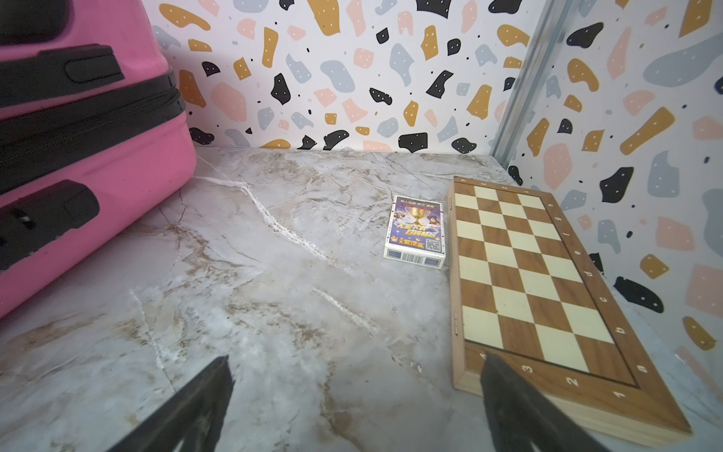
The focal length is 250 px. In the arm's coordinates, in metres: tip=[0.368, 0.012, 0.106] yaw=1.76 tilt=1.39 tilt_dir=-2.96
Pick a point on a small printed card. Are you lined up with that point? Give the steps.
Small printed card: pixel (415, 232)
Where the gripper would land if lowered vertically: (348, 448)
Offset right in the picture ≈ 0.063 m
Offset up in the picture ≈ 0.161 m
Picture right, in the arm's axes = (cos(yaw), sin(yaw)) = (cos(1.76), sin(1.76)) = (-0.188, 0.982)
Picture up, in the arm's axes = (-sin(yaw), cos(yaw)) = (-0.982, -0.188)
Move = offset right × picture right + offset up × picture up = 0.063 × (-0.188, 0.982) + 0.161 × (-0.982, -0.188) = (-0.170, 0.032) m
New position = tip + move = (0.368, 0.012) + (-0.170, 0.032) = (0.198, 0.044) m
Distance to move = √((-0.170)² + 0.032²) = 0.173 m
Lined up (within 0.02 m)? 0.173 ≥ 0.02, so no
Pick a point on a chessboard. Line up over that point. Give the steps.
Chessboard: pixel (536, 311)
Where the gripper would land if lowered vertically: (348, 448)
Offset right in the picture ≈ 0.136 m
Offset up in the picture ≈ 0.070 m
Picture right, in the arm's axes = (cos(yaw), sin(yaw)) = (cos(1.76), sin(1.76)) = (-0.188, 0.982)
Picture up, in the arm's axes = (-sin(yaw), cos(yaw)) = (-0.982, -0.188)
Move = offset right × picture right + offset up × picture up = 0.136 × (-0.188, 0.982) + 0.070 × (-0.982, -0.188) = (-0.094, 0.120) m
New position = tip + move = (0.368, 0.012) + (-0.094, 0.120) = (0.274, 0.132) m
Distance to move = √((-0.094)² + 0.120²) = 0.152 m
Lined up to begin with (within 0.02 m)? 0.152 ≥ 0.02, so no
